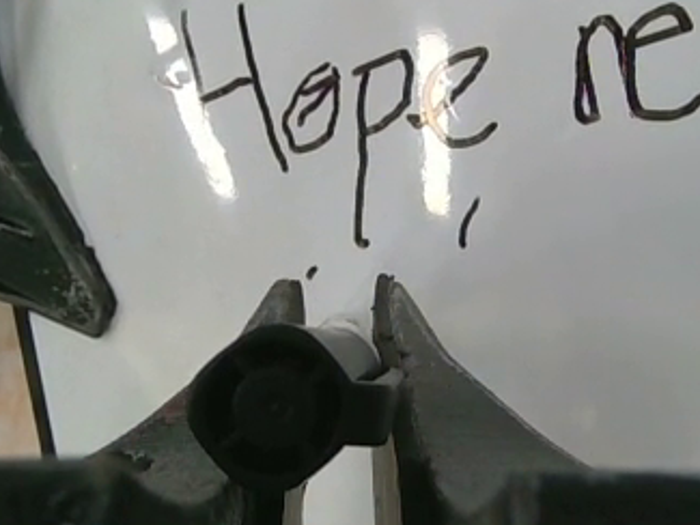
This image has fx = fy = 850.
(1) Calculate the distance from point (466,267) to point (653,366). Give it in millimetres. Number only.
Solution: 51
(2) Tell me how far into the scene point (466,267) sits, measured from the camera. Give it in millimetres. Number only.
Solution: 219
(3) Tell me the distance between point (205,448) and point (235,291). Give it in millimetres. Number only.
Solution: 169
